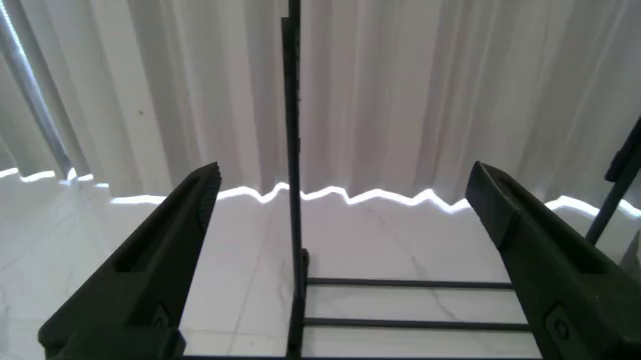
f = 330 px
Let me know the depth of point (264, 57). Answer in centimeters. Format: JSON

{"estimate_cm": 101.9}

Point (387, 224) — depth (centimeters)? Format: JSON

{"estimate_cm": 122.1}

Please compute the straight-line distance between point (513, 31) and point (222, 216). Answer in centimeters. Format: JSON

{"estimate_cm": 112.1}

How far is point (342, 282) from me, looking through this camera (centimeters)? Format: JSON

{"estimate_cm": 99.4}

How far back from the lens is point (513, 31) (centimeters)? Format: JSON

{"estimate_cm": 92.2}

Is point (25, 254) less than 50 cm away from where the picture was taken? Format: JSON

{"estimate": false}

